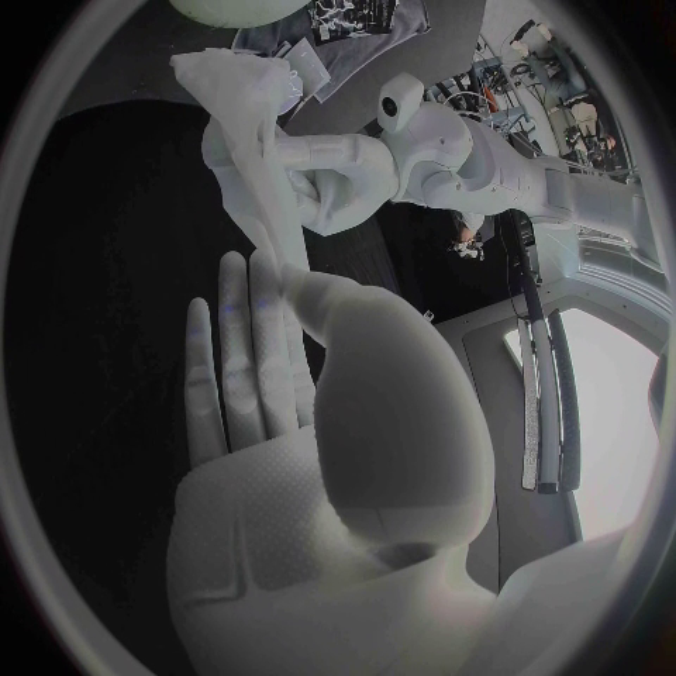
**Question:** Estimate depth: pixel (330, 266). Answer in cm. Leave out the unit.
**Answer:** 106.7

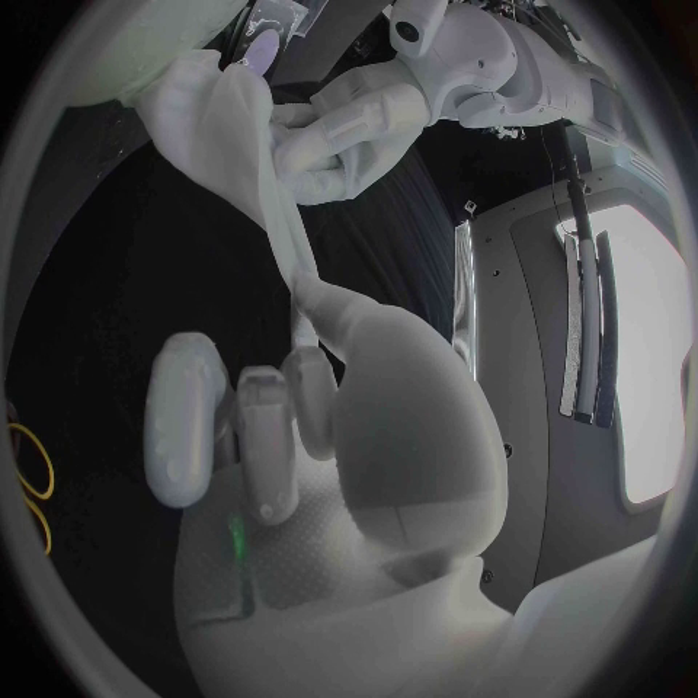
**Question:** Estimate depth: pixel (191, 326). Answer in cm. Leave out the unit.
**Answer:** 38.8

